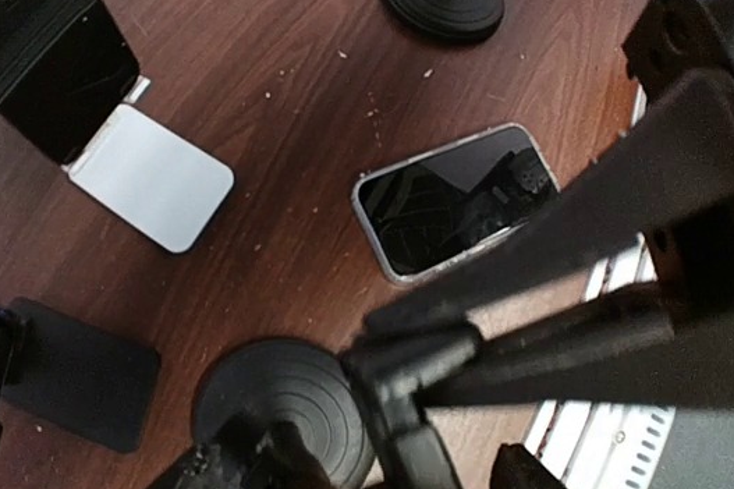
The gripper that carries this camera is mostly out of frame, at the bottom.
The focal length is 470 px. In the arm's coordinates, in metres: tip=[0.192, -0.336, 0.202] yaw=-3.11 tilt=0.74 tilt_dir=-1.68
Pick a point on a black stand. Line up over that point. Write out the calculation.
Black stand: at (81, 378)
Where the gripper would land: (356, 471)
Error right in the picture ≈ -0.150 m
Error up in the picture ≈ 0.008 m
Picture right, in the arm's axes = (cos(yaw), sin(yaw)) = (cos(-3.11), sin(-3.11)) = (-1.000, -0.032)
Picture up, in the arm's axes = (-sin(yaw), cos(yaw)) = (0.032, -1.000)
Move = error right × picture right + error up × picture up = -0.150 × (-1.000, -0.032) + 0.008 × (0.032, -1.000) = (0.150, -0.003) m
Goal = tip + move = (0.192, -0.336) + (0.150, -0.003) = (0.342, -0.339) m
Distance to move = √(0.150² + (-0.003)²) = 0.150 m
Lined up before moving (within 0.02 m)? 0.150 ≥ 0.02, so no
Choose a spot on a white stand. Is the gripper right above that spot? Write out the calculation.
White stand: at (146, 173)
Where the gripper would land: (356, 471)
Error right in the picture ≈ -0.118 m
Error up in the picture ≈ 0.144 m
Picture right, in the arm's axes = (cos(yaw), sin(yaw)) = (cos(-3.11), sin(-3.11)) = (-1.000, -0.032)
Picture up, in the arm's axes = (-sin(yaw), cos(yaw)) = (0.032, -1.000)
Move = error right × picture right + error up × picture up = -0.118 × (-1.000, -0.032) + 0.144 × (0.032, -1.000) = (0.123, -0.140) m
Goal = tip + move = (0.192, -0.336) + (0.123, -0.140) = (0.315, -0.476) m
Distance to move = √(0.123² + (-0.140)²) = 0.186 m
Lined up (within 0.02 m)? 0.186 ≥ 0.02, so no
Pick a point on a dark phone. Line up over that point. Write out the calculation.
Dark phone: at (438, 204)
Where the gripper would land: (356, 471)
Error right in the picture ≈ 0.078 m
Error up in the picture ≈ 0.134 m
Picture right, in the arm's axes = (cos(yaw), sin(yaw)) = (cos(-3.11), sin(-3.11)) = (-1.000, -0.032)
Picture up, in the arm's axes = (-sin(yaw), cos(yaw)) = (0.032, -1.000)
Move = error right × picture right + error up × picture up = 0.078 × (-1.000, -0.032) + 0.134 × (0.032, -1.000) = (-0.074, -0.136) m
Goal = tip + move = (0.192, -0.336) + (-0.074, -0.136) = (0.118, -0.472) m
Distance to move = √((-0.074)² + (-0.136)²) = 0.155 m
Lined up before moving (within 0.02 m)? 0.155 ≥ 0.02, so no
